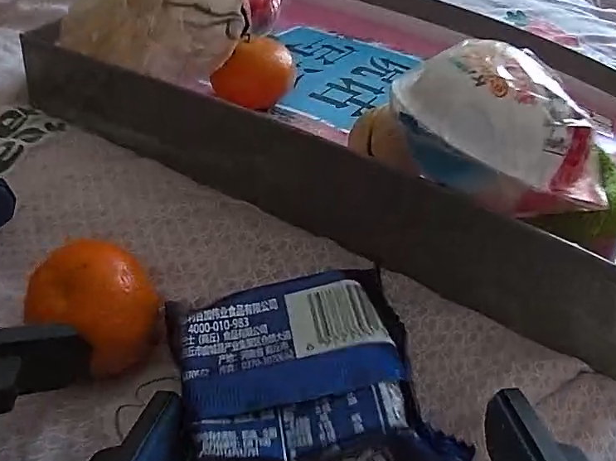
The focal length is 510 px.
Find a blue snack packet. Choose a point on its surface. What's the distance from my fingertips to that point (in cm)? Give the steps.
Where the fingertips would meet: pixel (346, 405), depth ≈ 12.9 cm
Blue snack packet: pixel (293, 374), depth ≈ 11.1 cm
Ahead = object depth − fingertip depth = 11.1 − 12.9 = -1.8 cm
Right of the fingertips ≈ -1.2 cm
Down from the fingertips ≈ -1.2 cm
Total distance = √(ahead² + right² + down²) = √((-1.8)² + (-1.2)² + (-1.2)²) = 2.5 cm
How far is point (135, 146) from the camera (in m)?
0.192
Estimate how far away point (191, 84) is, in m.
0.189
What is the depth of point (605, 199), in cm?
14.8
